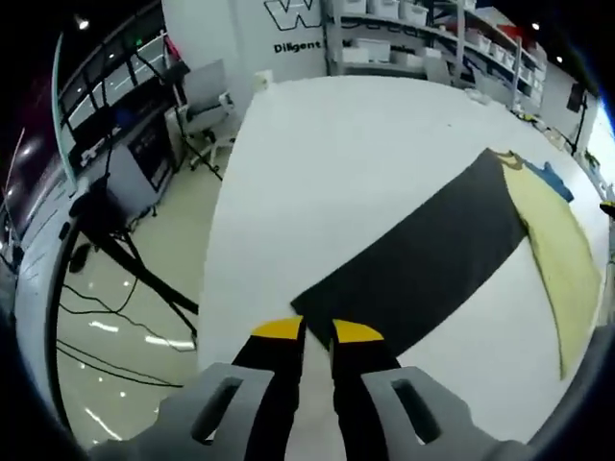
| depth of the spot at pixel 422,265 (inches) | 7 |
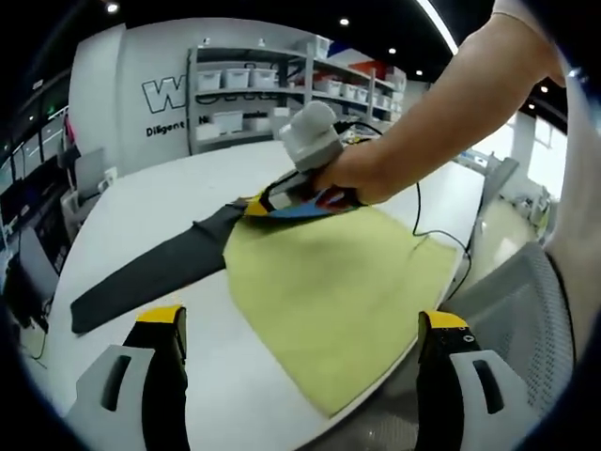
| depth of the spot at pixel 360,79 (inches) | 120 |
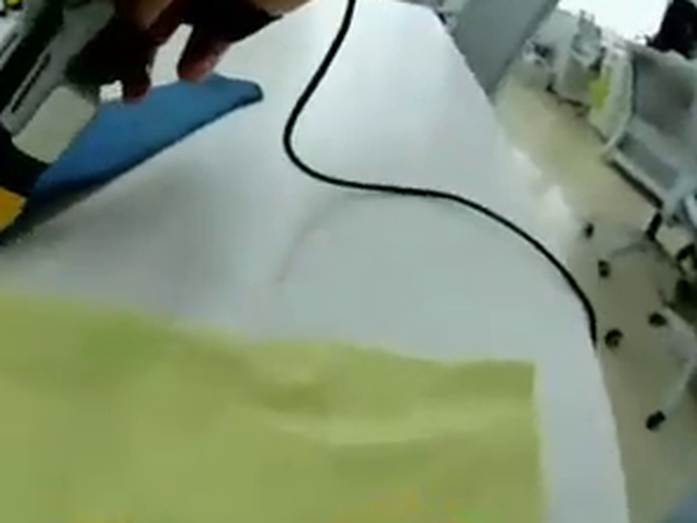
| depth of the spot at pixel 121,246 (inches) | 8 |
